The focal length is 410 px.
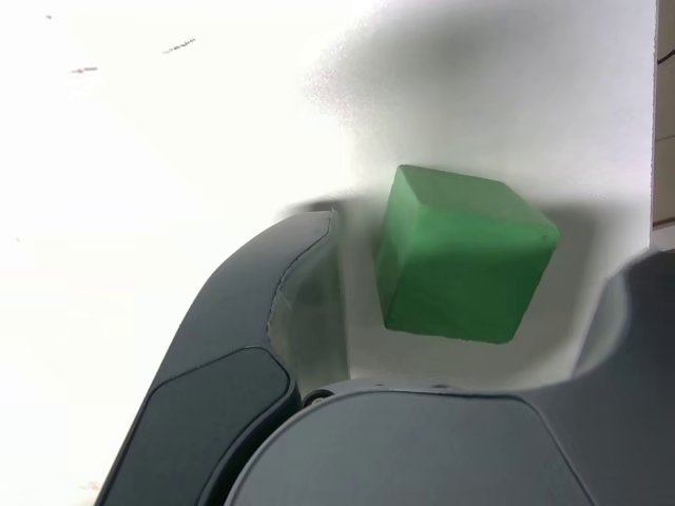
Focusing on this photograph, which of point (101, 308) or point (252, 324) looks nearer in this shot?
point (252, 324)

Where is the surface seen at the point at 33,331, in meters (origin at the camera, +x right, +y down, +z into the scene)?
(-0.126, 0.033, 0.170)

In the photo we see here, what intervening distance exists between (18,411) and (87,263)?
0.10 meters

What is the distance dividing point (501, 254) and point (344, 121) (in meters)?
0.06

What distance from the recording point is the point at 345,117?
131mm

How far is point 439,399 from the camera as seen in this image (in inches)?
2.28

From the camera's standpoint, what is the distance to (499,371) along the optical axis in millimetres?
179

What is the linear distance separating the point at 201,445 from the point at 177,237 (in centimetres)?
10.3

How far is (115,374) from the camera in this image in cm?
18.1

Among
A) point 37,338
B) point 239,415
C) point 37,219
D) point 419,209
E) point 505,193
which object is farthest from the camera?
point 37,338

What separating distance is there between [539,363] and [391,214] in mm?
102

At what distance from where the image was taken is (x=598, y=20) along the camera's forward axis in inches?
4.65

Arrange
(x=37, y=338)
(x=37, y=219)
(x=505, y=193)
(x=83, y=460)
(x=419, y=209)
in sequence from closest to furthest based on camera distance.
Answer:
(x=419, y=209) < (x=505, y=193) < (x=37, y=219) < (x=37, y=338) < (x=83, y=460)

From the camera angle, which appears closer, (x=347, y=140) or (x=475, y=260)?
(x=475, y=260)

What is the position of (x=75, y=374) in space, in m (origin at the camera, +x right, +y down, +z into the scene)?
(-0.115, 0.054, 0.181)

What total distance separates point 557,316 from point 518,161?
0.229ft

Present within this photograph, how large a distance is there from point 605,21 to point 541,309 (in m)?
0.10

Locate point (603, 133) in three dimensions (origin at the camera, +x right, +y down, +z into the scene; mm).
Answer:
(88, -39, 133)

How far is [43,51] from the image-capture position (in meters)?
0.12

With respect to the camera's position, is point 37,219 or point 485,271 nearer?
point 485,271

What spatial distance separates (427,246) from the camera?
0.10 metres

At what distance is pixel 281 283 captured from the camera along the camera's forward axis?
3.52 inches

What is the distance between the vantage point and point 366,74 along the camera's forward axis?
0.411 feet
